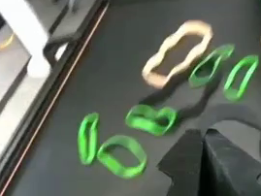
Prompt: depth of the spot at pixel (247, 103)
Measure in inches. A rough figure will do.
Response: Estimated at 16 inches.

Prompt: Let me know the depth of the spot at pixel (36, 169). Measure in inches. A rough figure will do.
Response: Roughly 18 inches.

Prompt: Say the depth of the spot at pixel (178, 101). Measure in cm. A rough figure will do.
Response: That's 45 centimeters.

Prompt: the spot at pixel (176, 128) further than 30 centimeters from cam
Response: Yes.

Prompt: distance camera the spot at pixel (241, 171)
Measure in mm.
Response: That's 70 millimeters.

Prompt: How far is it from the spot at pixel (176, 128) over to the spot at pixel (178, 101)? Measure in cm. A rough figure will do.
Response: approx 5 centimeters

